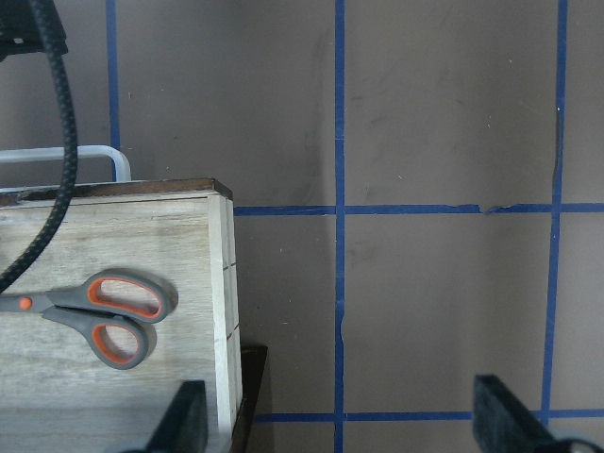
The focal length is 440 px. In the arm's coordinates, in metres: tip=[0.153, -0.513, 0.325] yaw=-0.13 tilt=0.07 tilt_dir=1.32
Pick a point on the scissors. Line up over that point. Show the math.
Scissors: pixel (116, 304)
Going straight down, the gripper lands at: (315, 270)
Offset right in the image ≈ -0.169 m
Offset up in the image ≈ -0.008 m
Image right, in the arm's axes = (cos(yaw), sin(yaw)) = (cos(-0.13), sin(-0.13)) = (0.992, -0.130)
Image up, in the arm's axes = (-sin(yaw), cos(yaw)) = (0.130, 0.992)
Move = offset right × image right + offset up × image up = -0.169 × (0.992, -0.130) + (-0.008) × (0.130, 0.992) = (-0.169, 0.014) m
Goal = tip + move = (0.153, -0.513) + (-0.169, 0.014) = (-0.016, -0.499) m
Length of the move = √((-0.169)² + 0.014²) = 0.170 m
Lined up to begin with (within 0.02 m)? 0.170 ≥ 0.02, so no
